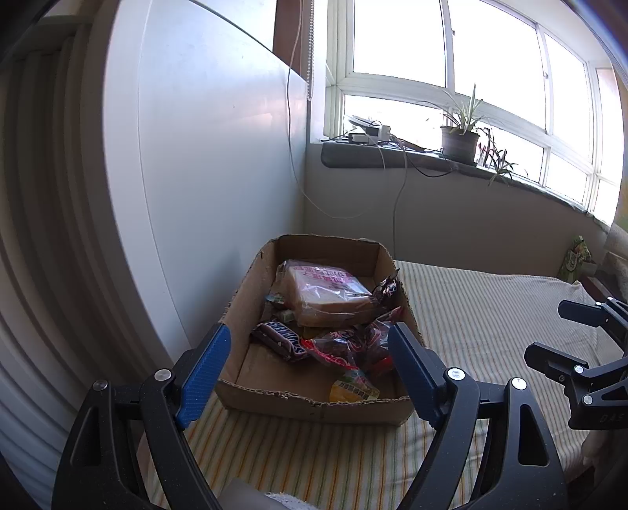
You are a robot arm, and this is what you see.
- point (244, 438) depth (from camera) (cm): 15.1
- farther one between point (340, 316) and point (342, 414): point (340, 316)
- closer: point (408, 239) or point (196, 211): point (196, 211)
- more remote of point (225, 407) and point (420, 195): point (420, 195)
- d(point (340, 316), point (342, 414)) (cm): 10.4
